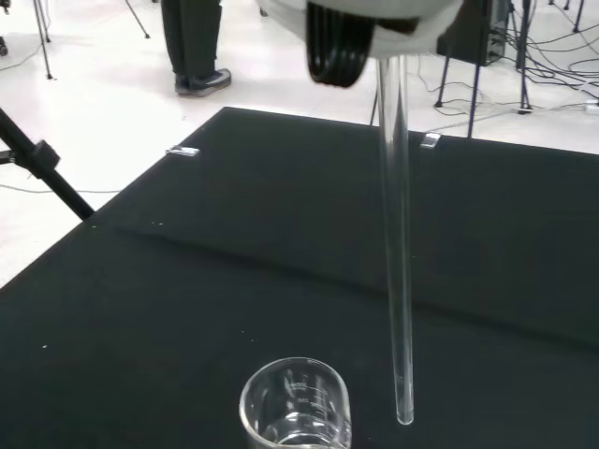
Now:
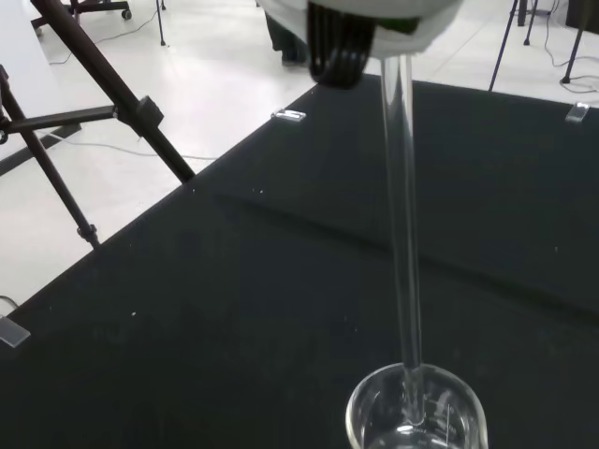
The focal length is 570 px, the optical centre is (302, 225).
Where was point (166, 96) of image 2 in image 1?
[56, 131]
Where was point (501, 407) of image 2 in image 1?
[372, 390]
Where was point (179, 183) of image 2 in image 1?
[79, 221]
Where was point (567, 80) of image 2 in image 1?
[440, 104]
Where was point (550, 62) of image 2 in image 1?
[424, 88]
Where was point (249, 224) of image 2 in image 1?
[150, 254]
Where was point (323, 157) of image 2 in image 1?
[216, 189]
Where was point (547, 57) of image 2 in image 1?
[421, 84]
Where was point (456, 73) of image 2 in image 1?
[342, 100]
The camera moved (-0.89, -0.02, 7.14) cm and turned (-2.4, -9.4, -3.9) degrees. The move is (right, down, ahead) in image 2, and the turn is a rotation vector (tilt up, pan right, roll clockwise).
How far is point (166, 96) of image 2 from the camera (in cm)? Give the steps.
Match in image 1: (56, 131)
Lens distortion: small
Without the rotation = (56, 131) rotated by (2.4, 9.4, 3.9) degrees = (166, 99)
Disparity in y = 99 − 96 = 3 px, too small to triangulate
Estimated depth ≈ 264.6 cm
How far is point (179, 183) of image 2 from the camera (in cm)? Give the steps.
Match in image 1: (79, 221)
Lens distortion: small
Without the rotation = (79, 221) rotated by (2.4, 9.4, 3.9) degrees = (182, 186)
Disparity in x = 182 − 179 = 3 px, too small to triangulate
Estimated depth ≈ 199.2 cm
